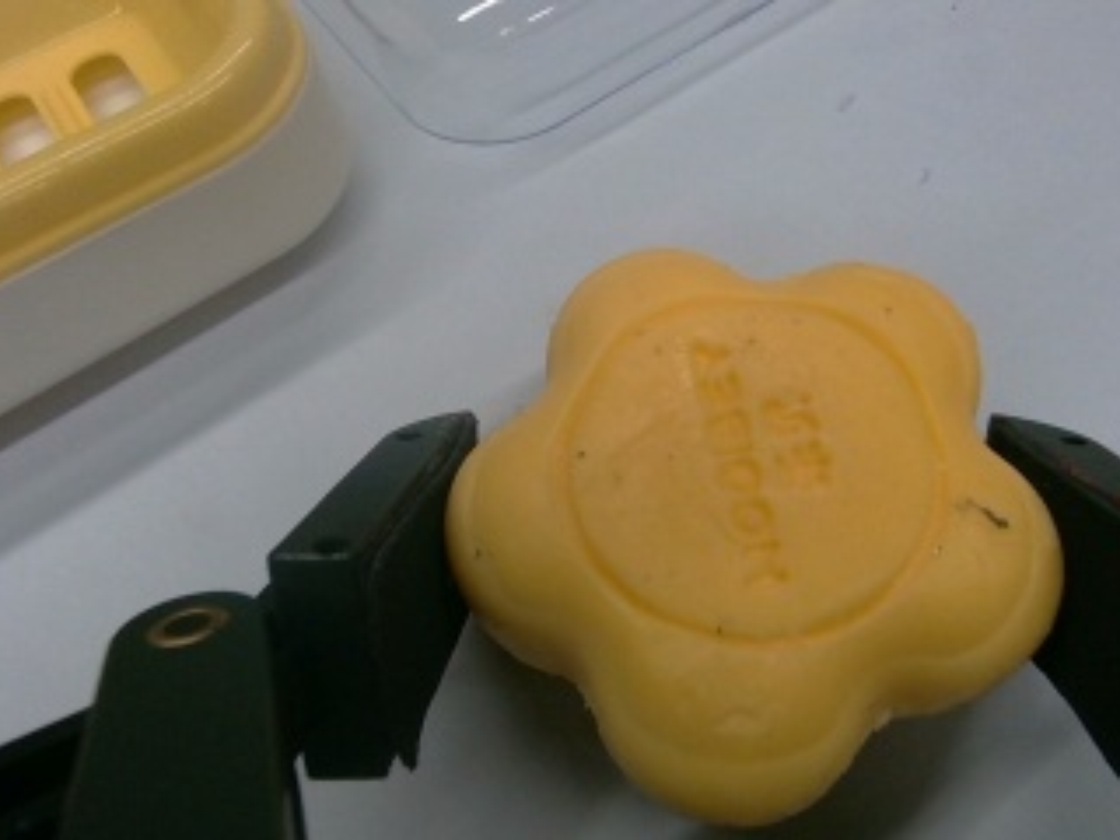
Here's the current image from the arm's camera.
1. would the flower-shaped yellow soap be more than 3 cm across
Yes.
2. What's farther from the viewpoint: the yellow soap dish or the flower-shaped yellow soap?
yellow soap dish
